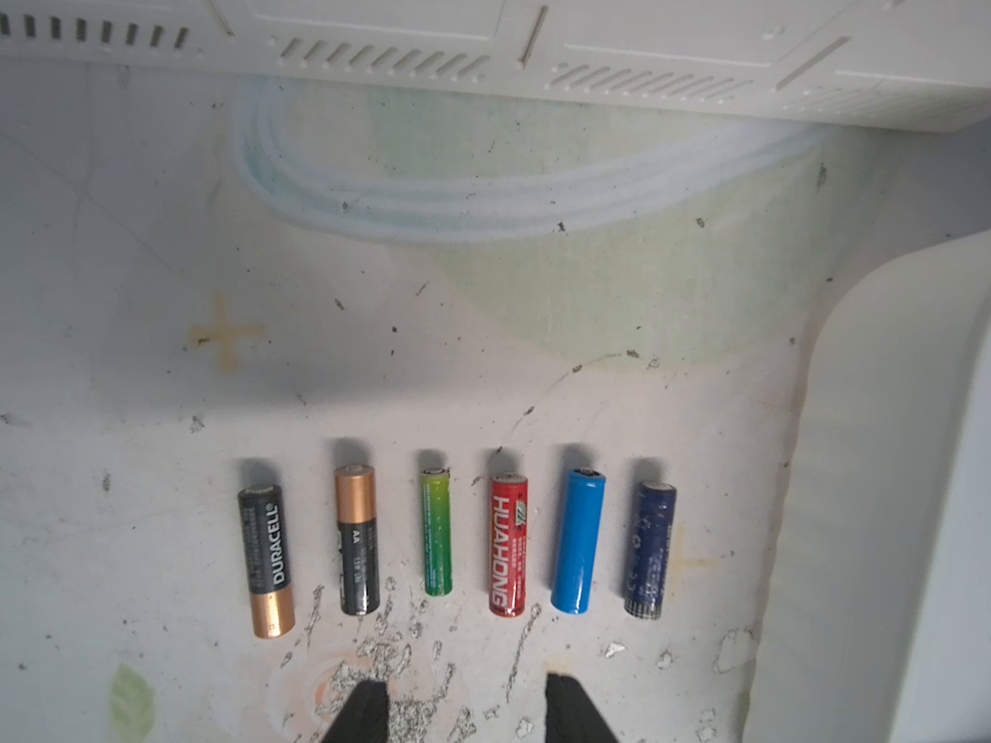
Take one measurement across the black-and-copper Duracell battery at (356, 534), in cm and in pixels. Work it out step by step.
Actual size ≈ 4.9 cm
Edge pixels: (353, 464), (361, 615)
Size in the image = √((361 − 353)² + (615 − 464)²) = 151 px
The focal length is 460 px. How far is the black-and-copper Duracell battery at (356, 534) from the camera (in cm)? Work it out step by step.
Distance = focal length × actual size / size in the image = 460 × 4.9 / 151 = 14.9 cm
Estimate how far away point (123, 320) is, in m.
0.150
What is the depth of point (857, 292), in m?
0.160
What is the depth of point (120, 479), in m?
0.158
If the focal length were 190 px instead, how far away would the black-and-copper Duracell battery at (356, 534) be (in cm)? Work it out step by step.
Distance = focal length × actual size / size in the image = 190 × 4.9 / 151 = 6.2 cm
